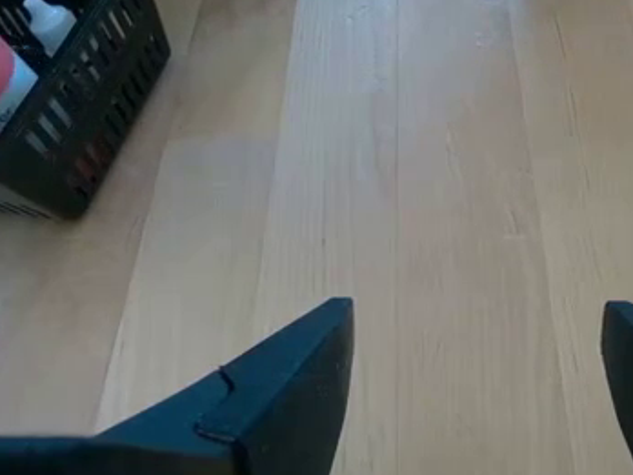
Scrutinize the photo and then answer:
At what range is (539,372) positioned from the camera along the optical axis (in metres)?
0.159

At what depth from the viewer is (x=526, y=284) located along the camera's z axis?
0.172 meters

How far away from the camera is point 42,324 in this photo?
220 millimetres

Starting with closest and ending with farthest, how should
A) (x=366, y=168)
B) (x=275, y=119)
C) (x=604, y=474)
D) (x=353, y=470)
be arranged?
(x=604, y=474), (x=353, y=470), (x=366, y=168), (x=275, y=119)

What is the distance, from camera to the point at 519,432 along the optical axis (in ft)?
0.503

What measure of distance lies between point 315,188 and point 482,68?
0.080 metres

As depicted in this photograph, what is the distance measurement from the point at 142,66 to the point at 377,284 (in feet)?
0.442

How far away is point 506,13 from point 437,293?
126mm

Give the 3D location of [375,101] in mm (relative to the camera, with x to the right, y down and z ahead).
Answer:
(23, -53, 226)

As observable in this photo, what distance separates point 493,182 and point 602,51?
0.235 feet

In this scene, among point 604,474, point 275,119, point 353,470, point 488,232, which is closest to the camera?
point 604,474

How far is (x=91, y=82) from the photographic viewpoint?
8.69 inches

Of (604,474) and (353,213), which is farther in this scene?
(353,213)

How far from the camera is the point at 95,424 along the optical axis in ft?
0.637

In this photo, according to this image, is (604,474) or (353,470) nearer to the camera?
(604,474)

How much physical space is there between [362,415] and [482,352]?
39 mm

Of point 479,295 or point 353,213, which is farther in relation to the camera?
point 353,213

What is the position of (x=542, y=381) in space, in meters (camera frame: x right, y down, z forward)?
(0.063, 0.040, 0.157)

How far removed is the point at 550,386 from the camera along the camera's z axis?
15.6 cm

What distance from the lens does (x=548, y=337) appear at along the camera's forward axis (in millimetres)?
163

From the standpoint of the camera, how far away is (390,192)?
20.4cm

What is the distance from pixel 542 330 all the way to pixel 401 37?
5.39 inches

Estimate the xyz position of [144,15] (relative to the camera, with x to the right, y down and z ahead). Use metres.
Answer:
(-0.065, -0.086, 0.239)
